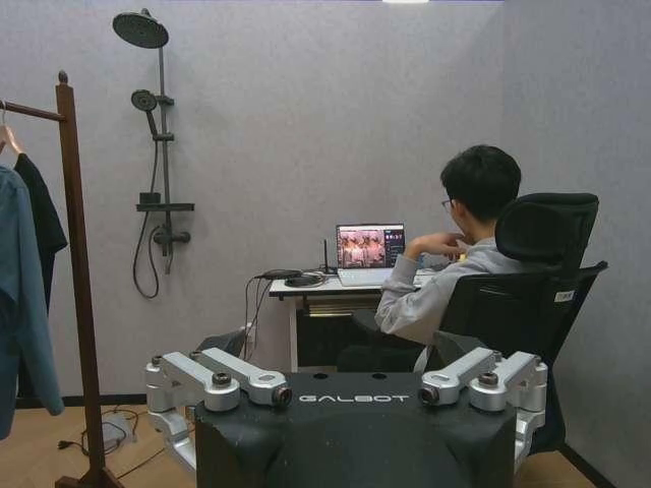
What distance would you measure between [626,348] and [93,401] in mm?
1870

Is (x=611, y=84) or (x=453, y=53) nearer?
(x=611, y=84)

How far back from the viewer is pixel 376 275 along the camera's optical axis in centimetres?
188.2

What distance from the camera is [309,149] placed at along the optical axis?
85.06 inches

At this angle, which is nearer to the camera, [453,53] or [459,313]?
[459,313]

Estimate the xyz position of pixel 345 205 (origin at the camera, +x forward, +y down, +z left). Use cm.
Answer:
(219.6, -22.3, -13.2)

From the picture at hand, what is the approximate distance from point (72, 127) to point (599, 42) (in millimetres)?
1916

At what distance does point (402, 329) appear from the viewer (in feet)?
3.544

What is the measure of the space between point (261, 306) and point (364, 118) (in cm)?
116.9

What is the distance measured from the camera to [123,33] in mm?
1738

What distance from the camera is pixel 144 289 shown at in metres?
2.194

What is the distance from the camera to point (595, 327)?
1.528 m

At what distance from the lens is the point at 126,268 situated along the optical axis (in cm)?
218.0

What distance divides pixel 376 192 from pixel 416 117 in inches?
18.13

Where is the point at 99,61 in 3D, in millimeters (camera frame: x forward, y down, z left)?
(2084, -975, 1170)

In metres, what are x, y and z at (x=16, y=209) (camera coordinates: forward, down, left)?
(0.956, -0.088, 0.736)

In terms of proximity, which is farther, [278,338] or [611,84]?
[278,338]

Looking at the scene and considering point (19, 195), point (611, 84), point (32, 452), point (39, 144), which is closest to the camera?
point (19, 195)

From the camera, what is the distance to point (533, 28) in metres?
1.886

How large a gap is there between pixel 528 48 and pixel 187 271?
6.847 ft

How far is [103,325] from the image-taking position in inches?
86.61

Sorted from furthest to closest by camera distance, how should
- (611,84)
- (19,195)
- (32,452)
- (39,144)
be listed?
(39,144) → (32,452) → (611,84) → (19,195)

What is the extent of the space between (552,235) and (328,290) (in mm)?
972
